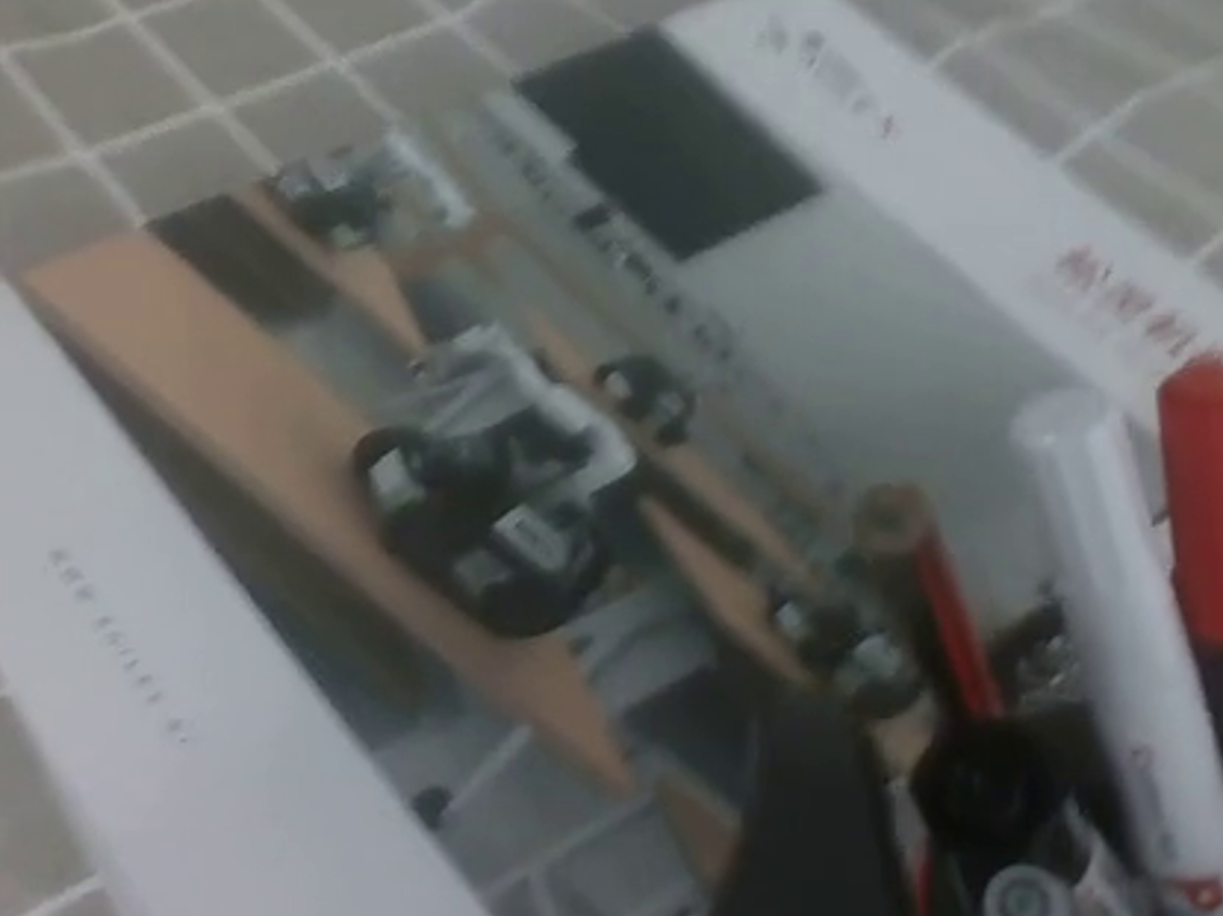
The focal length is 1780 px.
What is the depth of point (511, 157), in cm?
45.6
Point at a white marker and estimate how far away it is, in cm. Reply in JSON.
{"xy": [1074, 437], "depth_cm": 23.9}
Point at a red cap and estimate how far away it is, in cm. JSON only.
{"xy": [1218, 416], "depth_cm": 24.4}
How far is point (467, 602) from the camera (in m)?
0.363
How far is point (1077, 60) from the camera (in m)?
0.541
